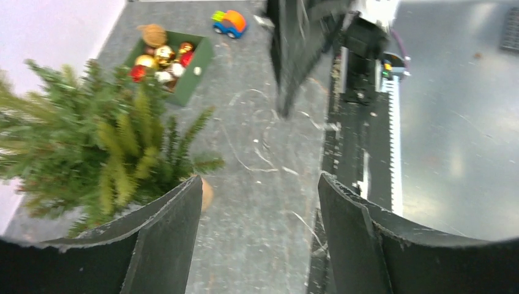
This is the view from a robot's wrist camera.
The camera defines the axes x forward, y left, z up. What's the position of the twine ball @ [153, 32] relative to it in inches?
27.0, 11.3, 11.9
